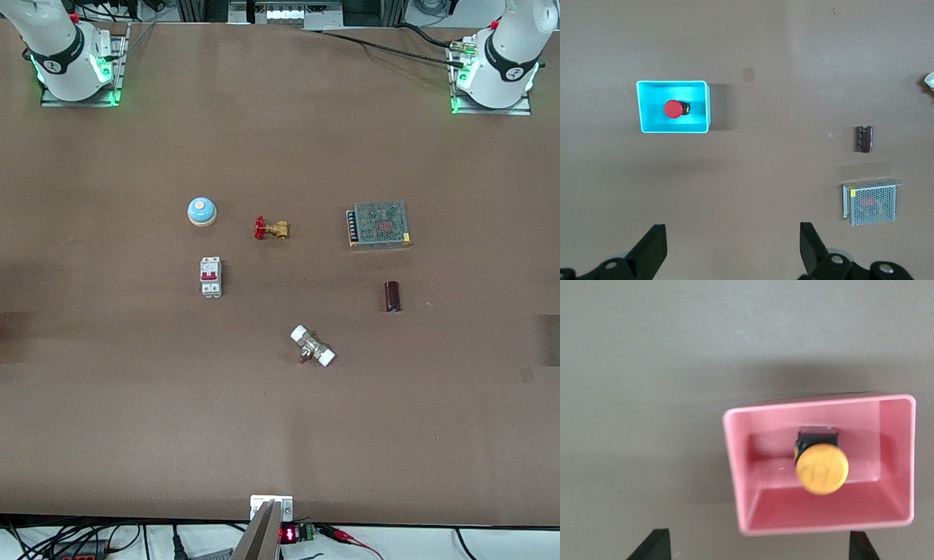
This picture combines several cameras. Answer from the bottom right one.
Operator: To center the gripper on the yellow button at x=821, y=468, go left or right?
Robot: right
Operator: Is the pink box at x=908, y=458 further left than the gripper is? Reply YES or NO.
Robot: NO.
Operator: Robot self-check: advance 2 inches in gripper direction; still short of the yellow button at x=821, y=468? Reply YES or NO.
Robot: YES.
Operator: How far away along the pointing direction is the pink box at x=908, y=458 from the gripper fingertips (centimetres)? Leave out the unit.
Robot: 8.7
